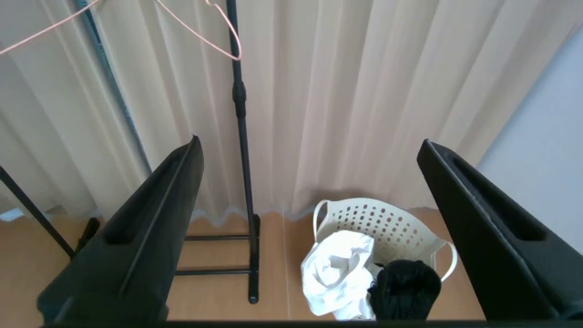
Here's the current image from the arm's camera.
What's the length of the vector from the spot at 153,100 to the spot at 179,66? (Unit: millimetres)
181 mm
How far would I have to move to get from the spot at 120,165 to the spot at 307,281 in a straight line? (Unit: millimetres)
873 mm
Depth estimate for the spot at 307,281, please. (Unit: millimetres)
924 mm
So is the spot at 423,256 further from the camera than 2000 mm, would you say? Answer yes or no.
no
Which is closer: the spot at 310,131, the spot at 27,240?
the spot at 310,131
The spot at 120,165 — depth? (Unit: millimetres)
1204 mm
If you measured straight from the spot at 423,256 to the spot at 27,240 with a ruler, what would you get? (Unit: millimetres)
1683 mm
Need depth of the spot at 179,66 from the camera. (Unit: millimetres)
880 mm
